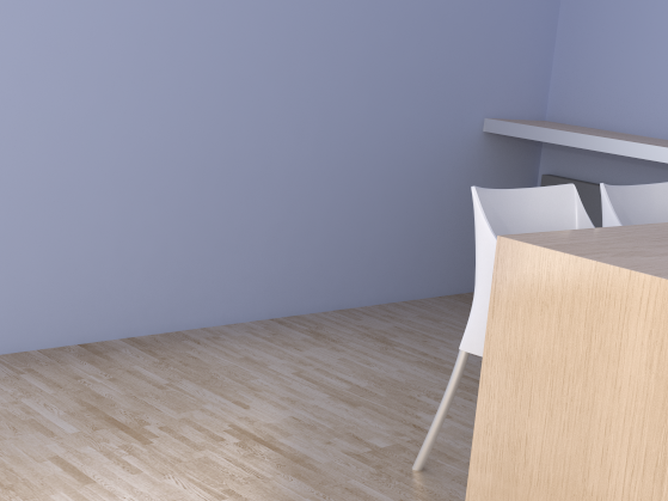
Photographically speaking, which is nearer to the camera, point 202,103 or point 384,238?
point 202,103

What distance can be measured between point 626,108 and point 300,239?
5.57 feet

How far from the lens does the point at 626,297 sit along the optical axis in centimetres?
218

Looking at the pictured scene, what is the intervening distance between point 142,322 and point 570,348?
6.60 feet

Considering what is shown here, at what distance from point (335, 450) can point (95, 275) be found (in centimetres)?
122

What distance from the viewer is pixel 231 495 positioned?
8.65ft

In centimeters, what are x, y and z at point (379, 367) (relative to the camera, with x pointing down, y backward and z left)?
(42, -377, -16)

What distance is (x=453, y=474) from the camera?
9.42 feet

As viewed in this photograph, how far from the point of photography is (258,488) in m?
2.69

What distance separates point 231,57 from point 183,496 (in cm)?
184

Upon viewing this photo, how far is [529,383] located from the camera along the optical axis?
2.39 metres

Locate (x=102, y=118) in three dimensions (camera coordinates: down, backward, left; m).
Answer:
(-0.44, -3.63, 0.77)

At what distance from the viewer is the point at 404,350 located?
158 inches

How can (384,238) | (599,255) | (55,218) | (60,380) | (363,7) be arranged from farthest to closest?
1. (384,238)
2. (363,7)
3. (55,218)
4. (60,380)
5. (599,255)

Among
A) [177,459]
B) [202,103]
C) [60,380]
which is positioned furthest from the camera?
[202,103]

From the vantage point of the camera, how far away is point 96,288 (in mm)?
3752

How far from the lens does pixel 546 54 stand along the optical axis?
5.09 metres

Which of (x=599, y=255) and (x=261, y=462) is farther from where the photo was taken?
(x=261, y=462)

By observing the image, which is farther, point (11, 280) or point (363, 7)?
point (363, 7)

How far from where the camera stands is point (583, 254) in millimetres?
2300

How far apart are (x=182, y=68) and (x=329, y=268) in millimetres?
1094

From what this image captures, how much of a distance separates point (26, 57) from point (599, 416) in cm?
215

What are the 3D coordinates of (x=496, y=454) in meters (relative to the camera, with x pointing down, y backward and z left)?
(0.48, -2.48, -0.38)
